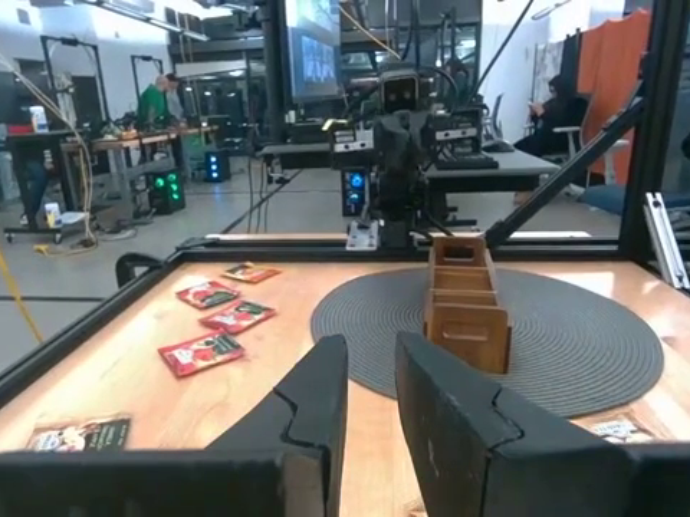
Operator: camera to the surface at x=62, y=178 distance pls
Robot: 400.4 cm
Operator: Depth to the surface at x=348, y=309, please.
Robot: 58.3 cm
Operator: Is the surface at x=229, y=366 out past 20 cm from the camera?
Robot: yes
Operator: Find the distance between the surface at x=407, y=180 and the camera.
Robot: 71.3 cm
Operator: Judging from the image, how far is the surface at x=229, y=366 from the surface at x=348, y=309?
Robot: 17.6 cm
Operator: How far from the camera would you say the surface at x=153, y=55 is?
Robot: 488.2 cm
